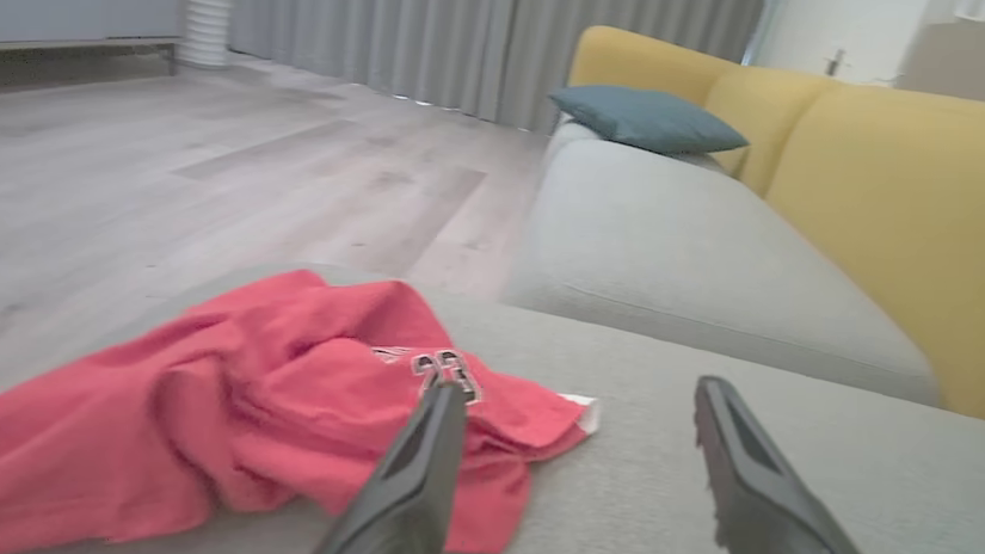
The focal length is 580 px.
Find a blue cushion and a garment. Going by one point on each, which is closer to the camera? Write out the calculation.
Blue cushion: at (648, 119), depth: about 169.8 cm
Garment: at (239, 412), depth: about 23.0 cm
Depths: 23.0 < 169.8
Closer: garment
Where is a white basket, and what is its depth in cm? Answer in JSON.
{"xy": [208, 2], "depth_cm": 268.5}
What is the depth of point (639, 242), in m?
0.791
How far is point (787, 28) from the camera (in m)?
2.852
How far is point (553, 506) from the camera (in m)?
0.287
